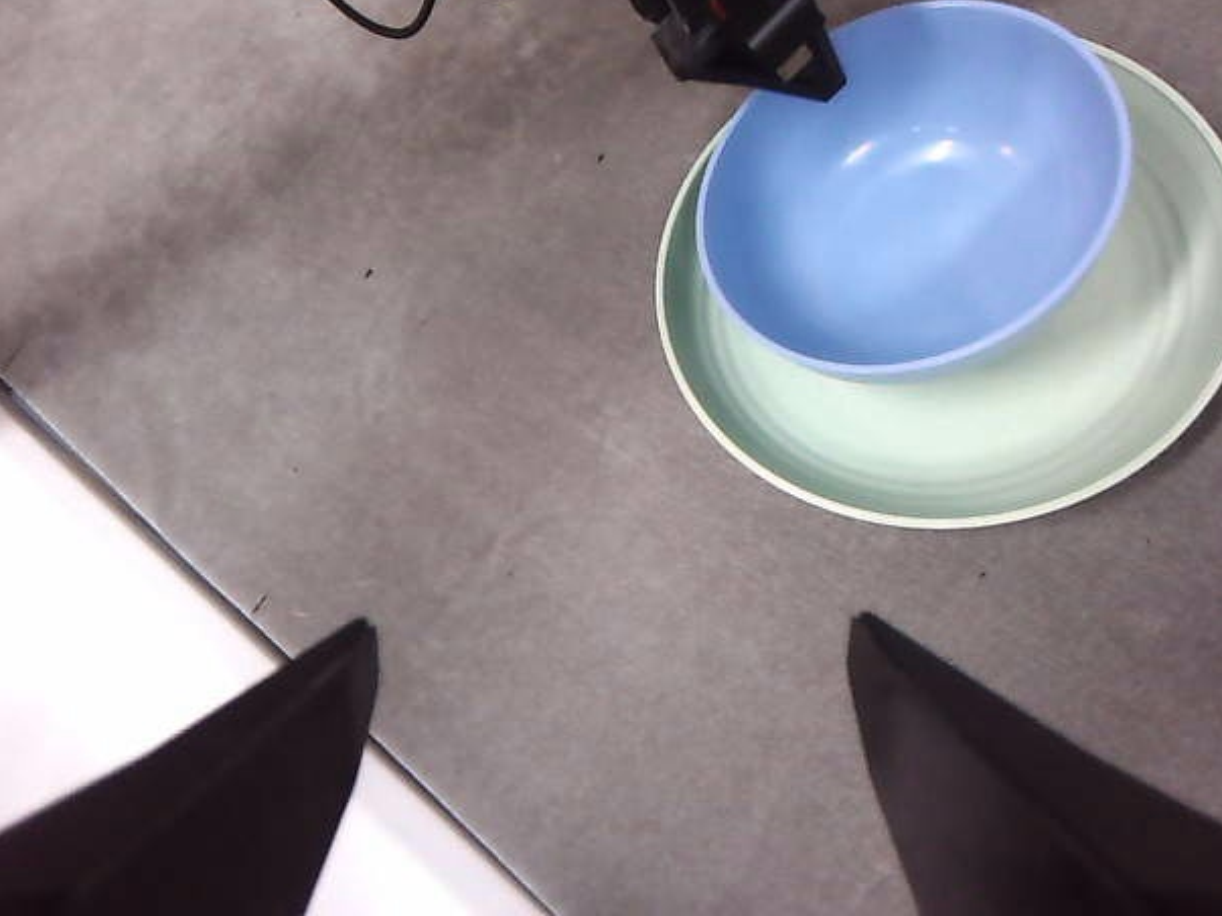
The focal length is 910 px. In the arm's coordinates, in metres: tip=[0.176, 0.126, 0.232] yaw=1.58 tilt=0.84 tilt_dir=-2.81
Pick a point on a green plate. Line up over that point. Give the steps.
Green plate: pixel (1002, 432)
Where the gripper would land: (821, 761)
Offset right in the picture ≈ 0.072 m
Offset up in the picture ≈ 0.108 m
Picture right, in the arm's axes = (cos(yaw), sin(yaw)) = (cos(1.58), sin(1.58)) = (-0.009, 1.000)
Picture up, in the arm's axes = (-sin(yaw), cos(yaw)) = (-1.000, -0.009)
Move = offset right * picture right + offset up * picture up = 0.072 * (-0.009, 1.000) + 0.108 * (-1.000, -0.009) = (-0.109, 0.071) m
New position = tip + move = (0.176, 0.126) + (-0.109, 0.071) = (0.067, 0.197) m
Length of the move = sqrt((-0.109)^2 + 0.071^2) = 0.130 m
Already lined up (within 0.02 m)? 0.130 >= 0.02, so no
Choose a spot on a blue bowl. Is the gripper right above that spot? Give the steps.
Blue bowl: pixel (919, 185)
Where the gripper would land: (821, 761)
Offset right in the picture ≈ 0.056 m
Offset up in the picture ≈ 0.214 m
Picture right, in the arm's axes = (cos(yaw), sin(yaw)) = (cos(1.58), sin(1.58)) = (-0.009, 1.000)
Picture up, in the arm's axes = (-sin(yaw), cos(yaw)) = (-1.000, -0.009)
Move = offset right * picture right + offset up * picture up = 0.056 * (-0.009, 1.000) + 0.214 * (-1.000, -0.009) = (-0.215, 0.054) m
New position = tip + move = (0.176, 0.126) + (-0.215, 0.054) = (-0.039, 0.180) m
Length of the move = sqrt((-0.215)^2 + 0.054^2) = 0.222 m
Lined up (within 0.02 m)? 0.222 >= 0.02, so no
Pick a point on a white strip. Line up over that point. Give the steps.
White strip: pixel (90, 635)
Where the gripper would land: (821, 761)
Offset right in the picture ≈ -0.318 m
Offset up in the picture ≈ 0.055 m
Picture right, in the arm's axes = (cos(yaw), sin(yaw)) = (cos(1.58), sin(1.58)) = (-0.009, 1.000)
Picture up, in the arm's axes = (-sin(yaw), cos(yaw)) = (-1.000, -0.009)
Move = offset right * picture right + offset up * picture up = -0.318 * (-0.009, 1.000) + 0.055 * (-1.000, -0.009) = (-0.052, -0.318) m
New position = tip + move = (0.176, 0.126) + (-0.052, -0.318) = (0.124, -0.192) m
Length of the move = sqrt((-0.052)^2 + (-0.318)^2) = 0.322 m
Already lined up (within 0.02 m)? 0.322 >= 0.02, so no
